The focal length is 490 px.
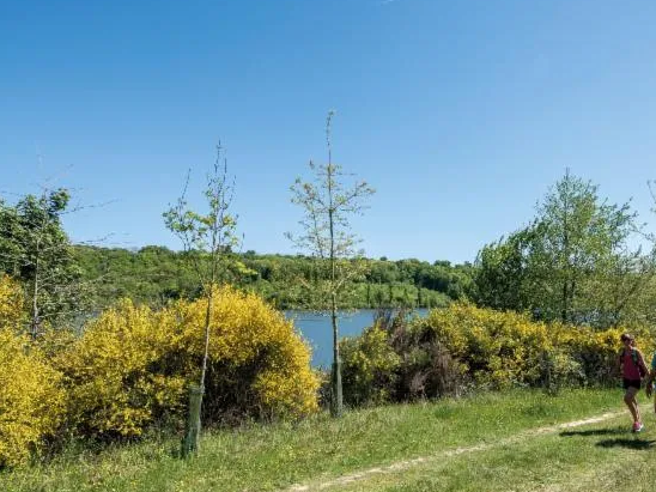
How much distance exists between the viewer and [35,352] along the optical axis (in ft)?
36.8

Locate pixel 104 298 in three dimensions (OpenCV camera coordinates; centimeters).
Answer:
(-697, 168, 1642)

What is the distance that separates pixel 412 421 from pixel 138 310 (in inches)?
297

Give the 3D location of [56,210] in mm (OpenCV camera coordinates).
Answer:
(-7485, -991, 14672)

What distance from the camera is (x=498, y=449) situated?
370 inches

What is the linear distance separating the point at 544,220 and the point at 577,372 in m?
8.19

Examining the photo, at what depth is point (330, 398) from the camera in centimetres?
1417

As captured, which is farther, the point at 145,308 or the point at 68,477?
the point at 145,308

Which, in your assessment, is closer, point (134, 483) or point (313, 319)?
point (134, 483)

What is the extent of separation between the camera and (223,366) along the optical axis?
13609 millimetres

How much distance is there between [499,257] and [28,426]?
2069 centimetres

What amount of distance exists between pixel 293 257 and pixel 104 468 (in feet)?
23.9

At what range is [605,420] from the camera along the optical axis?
37.8 feet

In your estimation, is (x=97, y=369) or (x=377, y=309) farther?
(x=377, y=309)

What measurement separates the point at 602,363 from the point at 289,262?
11722 mm

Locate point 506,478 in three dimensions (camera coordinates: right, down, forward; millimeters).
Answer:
(2868, 3722, 7609)

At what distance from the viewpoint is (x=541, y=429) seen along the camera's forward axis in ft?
36.3

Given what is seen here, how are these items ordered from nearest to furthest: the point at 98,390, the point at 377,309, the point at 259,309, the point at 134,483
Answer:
the point at 134,483
the point at 98,390
the point at 259,309
the point at 377,309

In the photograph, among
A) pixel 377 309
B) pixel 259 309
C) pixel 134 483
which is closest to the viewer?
pixel 134 483

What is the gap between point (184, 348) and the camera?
1292cm

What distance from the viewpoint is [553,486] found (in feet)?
23.5

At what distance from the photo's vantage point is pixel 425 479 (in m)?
7.87

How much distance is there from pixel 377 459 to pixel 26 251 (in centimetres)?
1171
